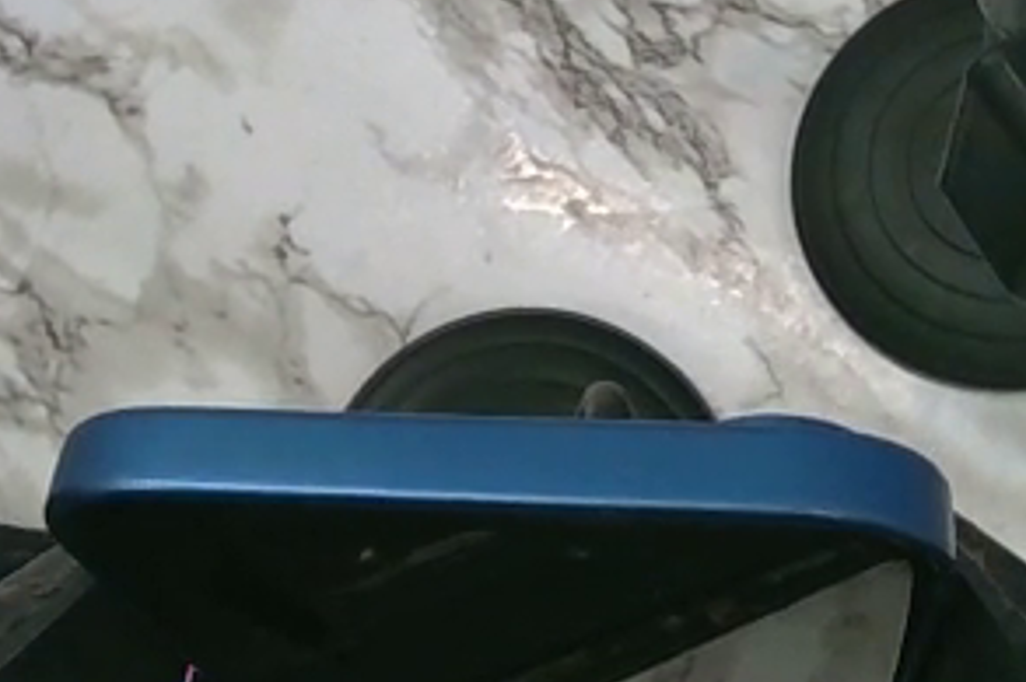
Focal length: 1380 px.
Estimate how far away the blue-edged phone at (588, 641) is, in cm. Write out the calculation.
True size ≈ 6.5 cm
Opposite edges: (181, 634), (899, 647)
Size in pixels = sqrt((899 - 181)^2 + (647 - 634)^2) = 718 px
Distance from the camera = focal length * true size / size in pixels = 1380 * 6.5 / 718 = 12.5 cm
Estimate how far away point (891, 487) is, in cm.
10.1
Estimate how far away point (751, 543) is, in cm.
10.0
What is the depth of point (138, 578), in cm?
11.6
